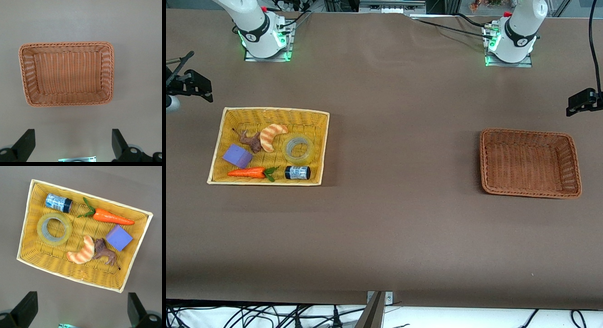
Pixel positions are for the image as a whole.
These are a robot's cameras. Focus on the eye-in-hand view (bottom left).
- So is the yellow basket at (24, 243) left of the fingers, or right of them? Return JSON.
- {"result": "left"}
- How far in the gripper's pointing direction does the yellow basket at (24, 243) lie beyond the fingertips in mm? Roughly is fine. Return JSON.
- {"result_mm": 355}
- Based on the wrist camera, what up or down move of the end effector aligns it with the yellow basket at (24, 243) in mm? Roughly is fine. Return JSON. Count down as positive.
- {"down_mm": -7}
